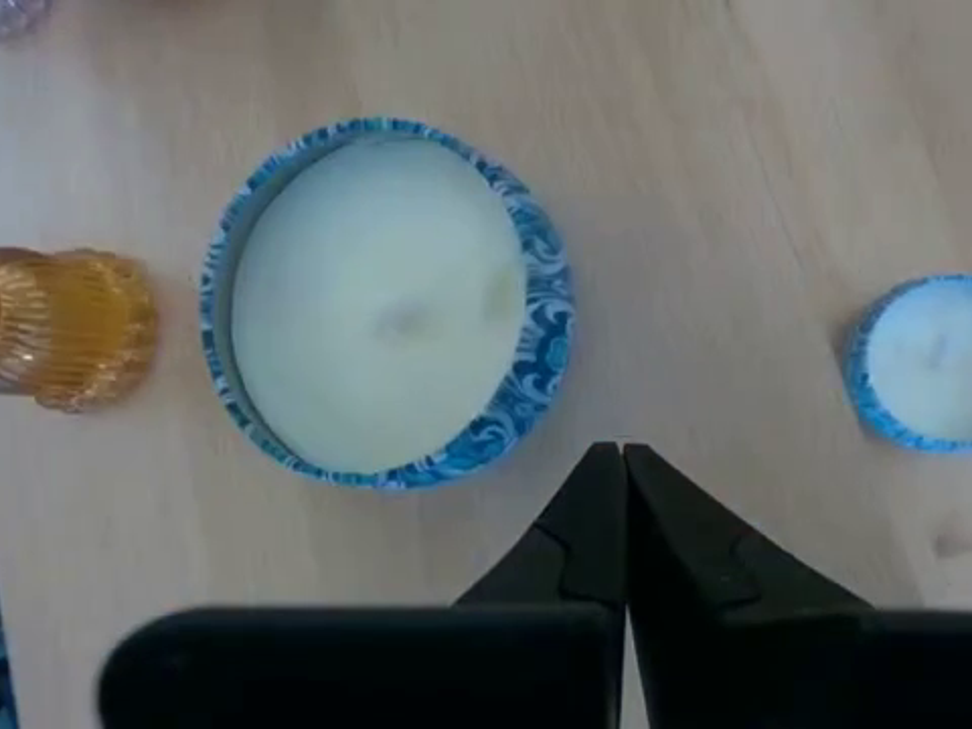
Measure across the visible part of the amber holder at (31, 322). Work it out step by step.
Real span ≈ 3.0 cm
Edge pixels: (27, 394), (42, 253)
Span in the image = √((42 - 27)² + (394 - 253)²) = 142 px
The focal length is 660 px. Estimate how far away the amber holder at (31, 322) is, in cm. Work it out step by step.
Distance = focal length × real span / span in the image = 660 × 3.0 / 142 = 13.9 cm
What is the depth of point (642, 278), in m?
0.129
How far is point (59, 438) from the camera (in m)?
0.154
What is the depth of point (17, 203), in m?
0.161
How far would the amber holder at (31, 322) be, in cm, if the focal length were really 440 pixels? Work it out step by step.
Distance = focal length × real span / span in the image = 440 × 3.0 / 142 = 9.3 cm
